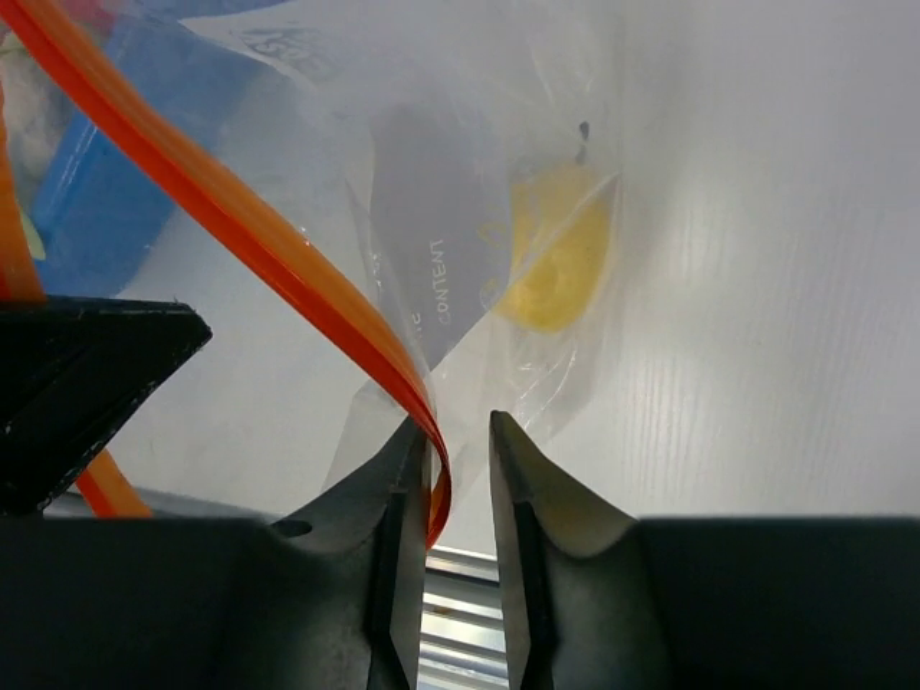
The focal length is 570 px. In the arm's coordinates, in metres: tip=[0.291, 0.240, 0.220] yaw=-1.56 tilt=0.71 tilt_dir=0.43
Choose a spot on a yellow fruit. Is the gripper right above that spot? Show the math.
Yellow fruit: at (558, 266)
Going straight down, the gripper lands at: (574, 307)
Offset right in the image ≈ -0.010 m
Offset up in the image ≈ 0.025 m
Image right, in the arm's axes = (cos(yaw), sin(yaw)) = (cos(-1.56), sin(-1.56)) = (0.011, -1.000)
Image up, in the arm's axes = (-sin(yaw), cos(yaw)) = (1.000, 0.011)
Move = offset right × image right + offset up × image up = -0.010 × (0.011, -1.000) + 0.025 × (1.000, 0.011) = (0.025, 0.010) m
Target = tip + move = (0.291, 0.240) + (0.025, 0.010) = (0.316, 0.250) m
Distance to move = √(0.025² + 0.010²) = 0.027 m
Lined up (within 0.02 m)? 0.027 ≥ 0.02, so no
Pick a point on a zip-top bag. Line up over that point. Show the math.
Zip-top bag: at (431, 201)
Going straight down, the gripper lands at: (574, 307)
Offset right in the image ≈ -0.089 m
Offset up in the image ≈ 0.063 m
Image right, in the arm's axes = (cos(yaw), sin(yaw)) = (cos(-1.56), sin(-1.56)) = (0.011, -1.000)
Image up, in the arm's axes = (-sin(yaw), cos(yaw)) = (1.000, 0.011)
Move = offset right × image right + offset up × image up = -0.089 × (0.011, -1.000) + 0.063 × (1.000, 0.011) = (0.062, 0.090) m
Target = tip + move = (0.291, 0.240) + (0.062, 0.090) = (0.353, 0.330) m
Distance to move = √(0.062² + 0.090²) = 0.109 m
Lined up before moving (within 0.02 m)? 0.109 ≥ 0.02, so no
